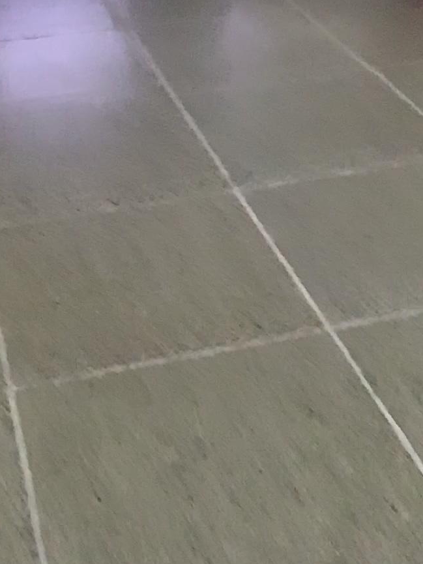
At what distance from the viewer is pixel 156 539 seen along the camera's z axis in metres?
1.74

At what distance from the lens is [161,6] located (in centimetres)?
407

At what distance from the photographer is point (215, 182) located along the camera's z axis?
2813 mm

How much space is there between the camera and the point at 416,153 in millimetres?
2950

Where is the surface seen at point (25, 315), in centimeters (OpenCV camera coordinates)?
(-41, 7, 230)

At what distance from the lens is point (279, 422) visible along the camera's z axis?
6.55 ft

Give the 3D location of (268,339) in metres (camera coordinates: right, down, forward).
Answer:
(0.12, 0.12, 2.22)

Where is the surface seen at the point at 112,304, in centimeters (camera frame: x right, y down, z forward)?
(-22, 5, 232)

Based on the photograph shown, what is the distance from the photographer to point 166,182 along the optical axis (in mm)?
2819

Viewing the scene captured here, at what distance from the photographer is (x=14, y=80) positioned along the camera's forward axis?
3457 mm

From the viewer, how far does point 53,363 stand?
84.6 inches

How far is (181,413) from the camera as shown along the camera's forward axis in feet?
6.63
